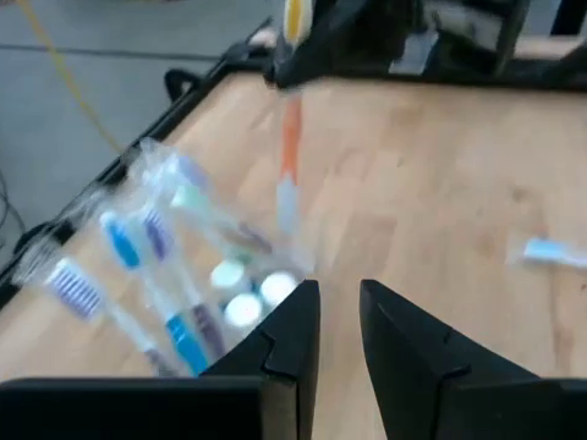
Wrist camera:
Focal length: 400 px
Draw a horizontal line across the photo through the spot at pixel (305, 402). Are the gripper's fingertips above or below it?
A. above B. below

A.

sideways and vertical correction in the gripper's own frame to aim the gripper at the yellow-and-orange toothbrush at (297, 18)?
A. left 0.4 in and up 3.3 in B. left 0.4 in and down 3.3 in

A.

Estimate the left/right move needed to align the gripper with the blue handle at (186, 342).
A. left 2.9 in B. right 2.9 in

A.

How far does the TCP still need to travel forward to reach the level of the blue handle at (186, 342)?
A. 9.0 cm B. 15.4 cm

A.

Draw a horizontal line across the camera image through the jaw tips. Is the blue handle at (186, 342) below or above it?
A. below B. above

A.

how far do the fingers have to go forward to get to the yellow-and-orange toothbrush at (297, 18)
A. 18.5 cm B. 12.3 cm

B.

